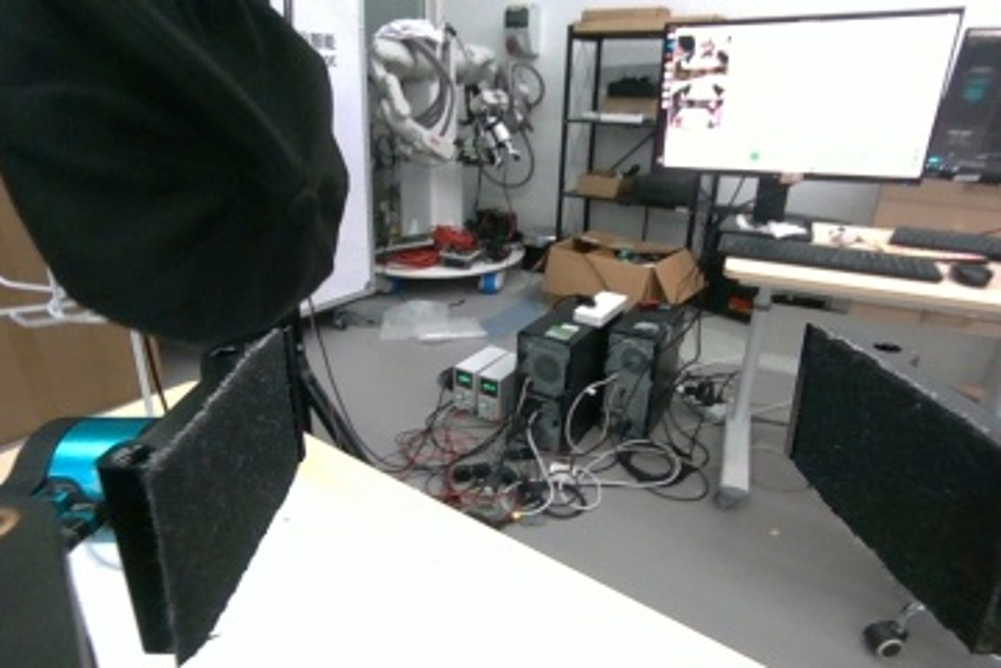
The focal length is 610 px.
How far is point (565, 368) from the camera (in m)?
1.597
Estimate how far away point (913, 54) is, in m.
1.274
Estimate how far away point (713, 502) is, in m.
1.553
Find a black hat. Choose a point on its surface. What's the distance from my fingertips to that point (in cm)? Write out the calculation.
Where the fingertips would meet: pixel (528, 380), depth: about 11.2 cm
Black hat: pixel (159, 104), depth: about 30.9 cm
Forward = object depth - fingertip depth = 30.9 - 11.2 = 19.7 cm
Right of the fingertips: about -17.4 cm
Down from the fingertips: about -12.7 cm
Straight-line distance = sqrt(forward^2 + right^2 + down^2) = sqrt(19.7^2 + (-17.4)^2 + (-12.7)^2) = 29.2 cm
